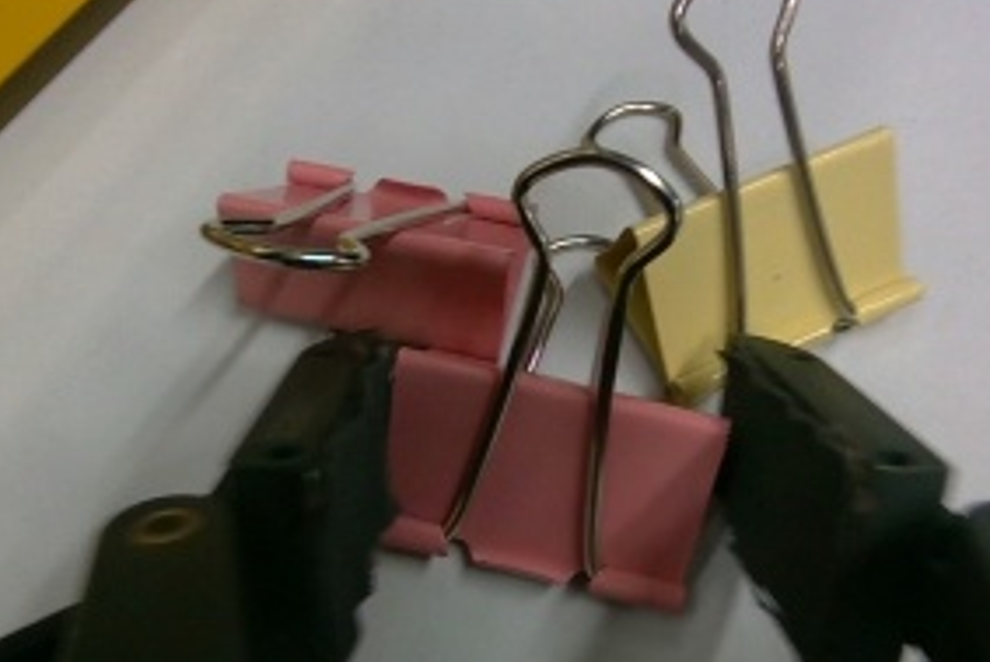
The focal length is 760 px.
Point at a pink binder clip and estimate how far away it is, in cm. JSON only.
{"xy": [393, 260], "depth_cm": 9.4}
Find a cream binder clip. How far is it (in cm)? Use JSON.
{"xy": [788, 243], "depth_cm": 10.7}
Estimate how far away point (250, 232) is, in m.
0.094
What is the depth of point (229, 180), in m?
0.128
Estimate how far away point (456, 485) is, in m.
0.088
